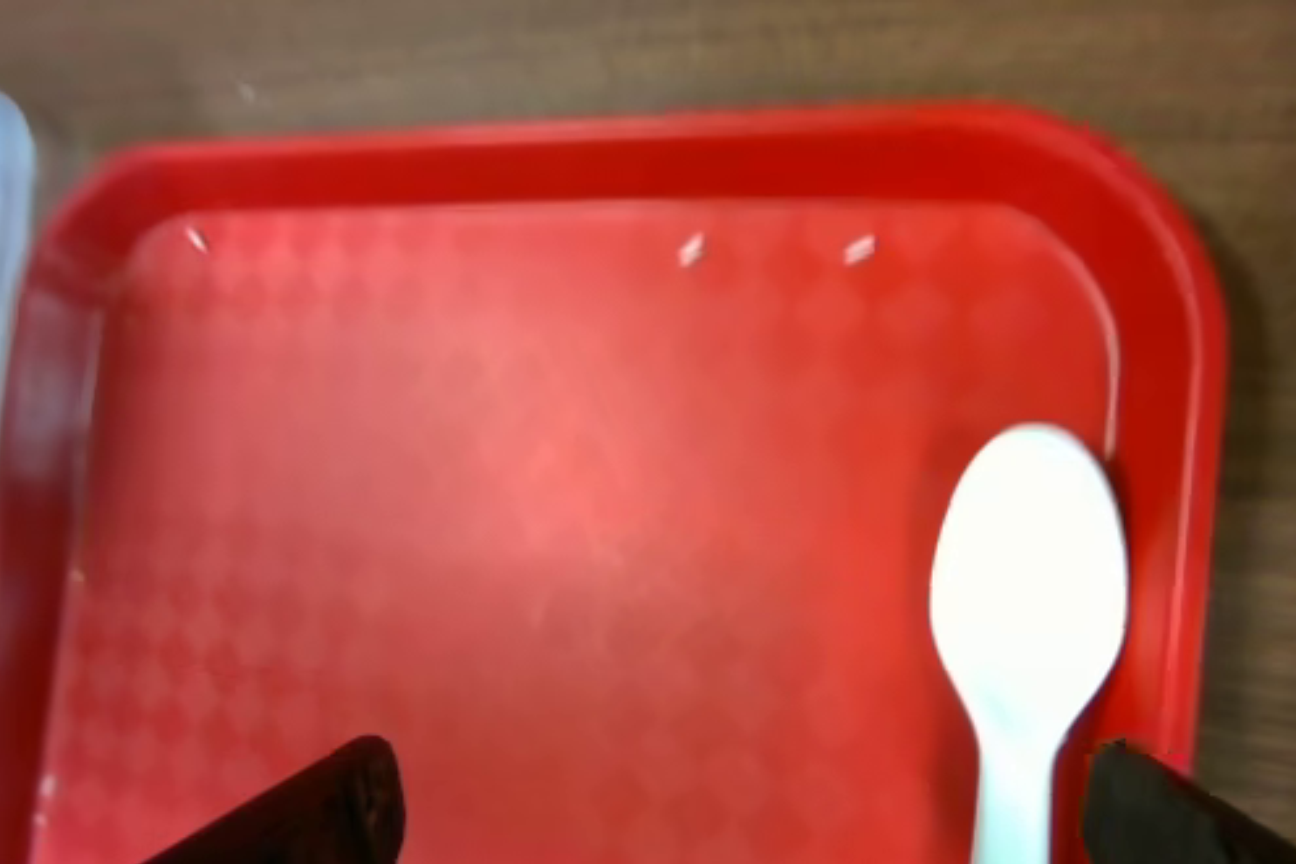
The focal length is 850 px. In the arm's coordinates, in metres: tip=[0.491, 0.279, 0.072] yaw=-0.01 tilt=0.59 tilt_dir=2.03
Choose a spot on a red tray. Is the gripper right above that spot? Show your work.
Red tray: pixel (477, 493)
Where the gripper would land: (854, 681)
Error right in the picture ≈ -0.089 m
Error up in the picture ≈ 0.038 m
Picture right, in the arm's axes = (cos(yaw), sin(yaw)) = (cos(-0.01), sin(-0.01)) = (1.000, -0.010)
Picture up, in the arm's axes = (-sin(yaw), cos(yaw)) = (0.010, 1.000)
Move = error right × picture right + error up × picture up = -0.089 × (1.000, -0.010) + 0.038 × (0.010, 1.000) = (-0.089, 0.039) m
Target = tip + move = (0.491, 0.279) + (-0.089, 0.039) = (0.402, 0.318) m
Distance to move = √((-0.089)² + 0.039²) = 0.097 m
Lined up (within 0.02 m)? 0.097 ≥ 0.02, so no
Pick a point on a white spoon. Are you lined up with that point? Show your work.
White spoon: pixel (1030, 548)
Where the gripper would land: (854, 681)
Error right in the picture ≈ 0.033 m
Error up in the picture ≈ 0.026 m
Picture right, in the arm's axes = (cos(yaw), sin(yaw)) = (cos(-0.01), sin(-0.01)) = (1.000, -0.010)
Picture up, in the arm's axes = (-sin(yaw), cos(yaw)) = (0.010, 1.000)
Move = error right × picture right + error up × picture up = 0.033 × (1.000, -0.010) + 0.026 × (0.010, 1.000) = (0.033, 0.026) m
Target = tip + move = (0.491, 0.279) + (0.033, 0.026) = (0.524, 0.305) m
Distance to move = √(0.033² + 0.026²) = 0.042 m
Lined up (within 0.02 m)? 0.042 ≥ 0.02, so no
